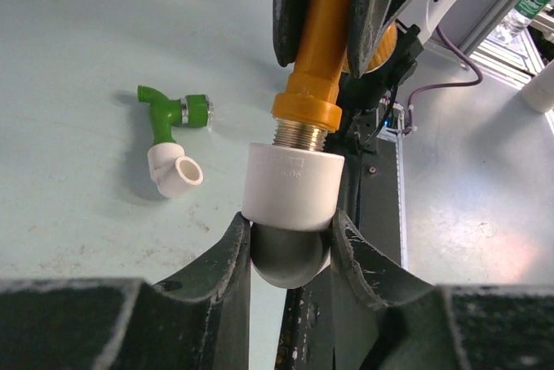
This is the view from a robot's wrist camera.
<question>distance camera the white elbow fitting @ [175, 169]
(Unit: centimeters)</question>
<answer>33.3 centimeters.</answer>
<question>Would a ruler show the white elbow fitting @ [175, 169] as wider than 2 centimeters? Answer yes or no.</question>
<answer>Yes.</answer>
